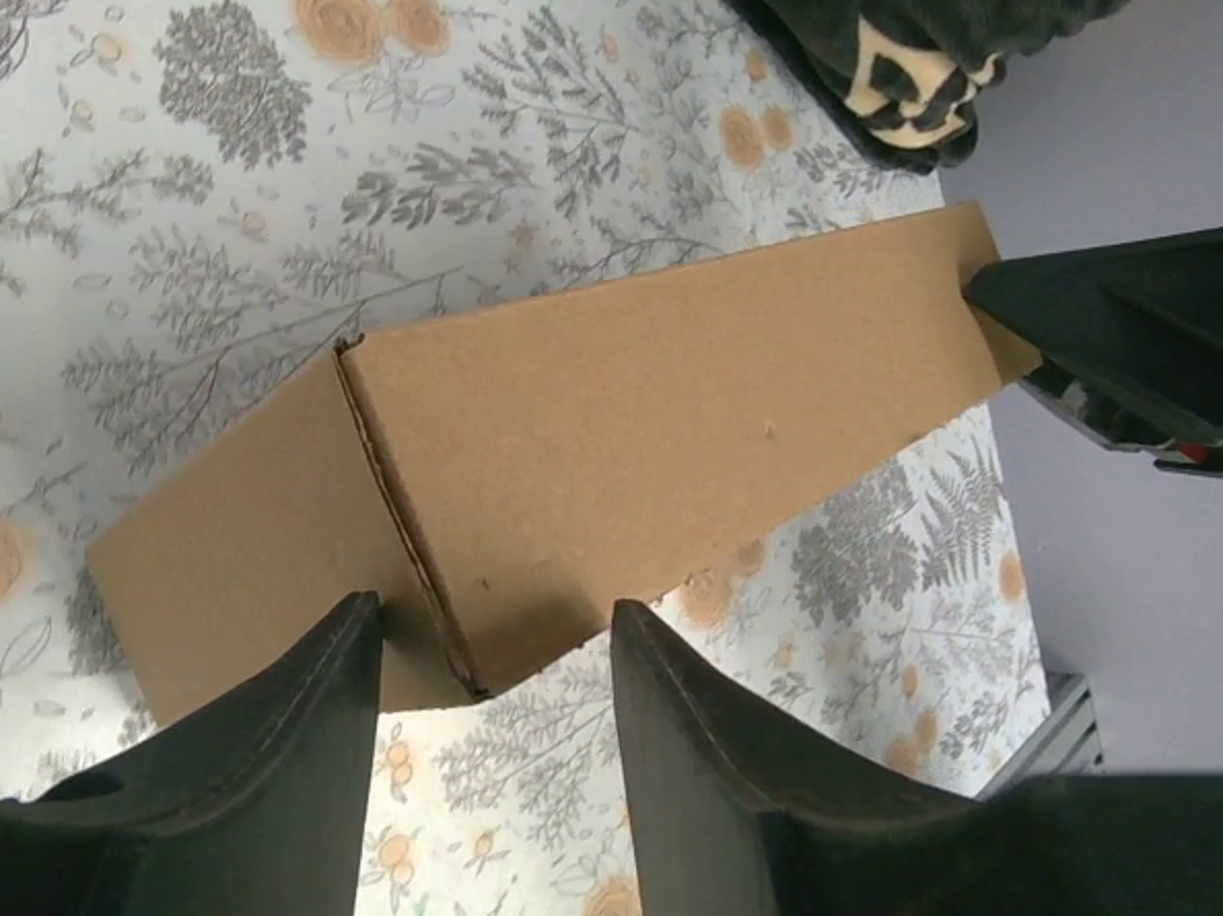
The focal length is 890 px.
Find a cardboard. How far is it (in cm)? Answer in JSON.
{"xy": [540, 451], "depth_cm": 15.5}
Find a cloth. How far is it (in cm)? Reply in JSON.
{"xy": [23, 217], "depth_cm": 28.0}
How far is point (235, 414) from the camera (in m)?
0.317
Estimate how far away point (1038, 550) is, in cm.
75.5
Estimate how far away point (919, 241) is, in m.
0.262
